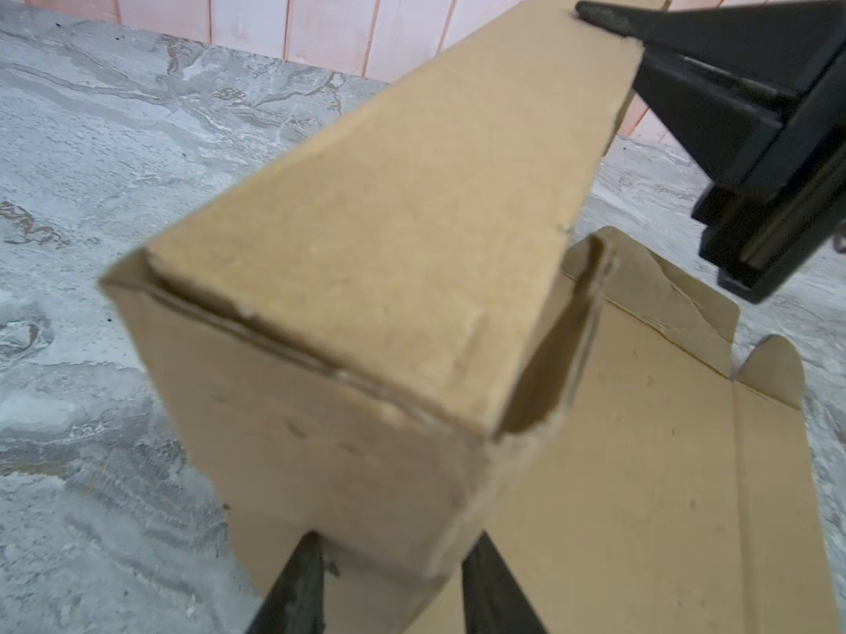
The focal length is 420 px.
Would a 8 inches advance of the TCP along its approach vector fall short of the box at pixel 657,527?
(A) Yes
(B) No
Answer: B
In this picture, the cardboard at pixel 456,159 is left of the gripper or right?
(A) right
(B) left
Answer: A
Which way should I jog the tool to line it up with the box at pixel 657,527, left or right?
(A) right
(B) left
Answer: A
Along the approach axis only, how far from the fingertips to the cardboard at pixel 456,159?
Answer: 1.7 centimetres
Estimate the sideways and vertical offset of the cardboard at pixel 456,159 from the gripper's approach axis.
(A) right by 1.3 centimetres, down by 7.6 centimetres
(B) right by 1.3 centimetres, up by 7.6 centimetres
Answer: B
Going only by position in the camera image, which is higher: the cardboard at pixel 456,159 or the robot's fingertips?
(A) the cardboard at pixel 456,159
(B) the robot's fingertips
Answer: A
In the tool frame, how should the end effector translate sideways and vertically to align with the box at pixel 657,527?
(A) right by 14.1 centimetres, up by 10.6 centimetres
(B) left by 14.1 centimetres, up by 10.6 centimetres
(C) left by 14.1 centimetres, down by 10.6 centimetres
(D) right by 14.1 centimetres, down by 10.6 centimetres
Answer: D
